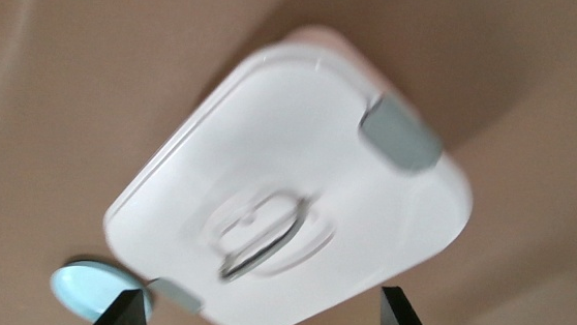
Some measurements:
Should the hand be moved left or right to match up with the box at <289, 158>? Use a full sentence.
To reach the box at <289, 158>, the hand has to go right.
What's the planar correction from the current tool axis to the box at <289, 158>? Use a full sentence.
In the gripper's frame, pointing the fingers straight at the box at <289, 158> calls for a shift of 0.012 metres right and 0.034 metres up.
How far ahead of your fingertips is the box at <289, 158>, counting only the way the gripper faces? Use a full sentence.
The remaining forward travel before the fingers are even with the box at <289, 158> is 0.160 metres.
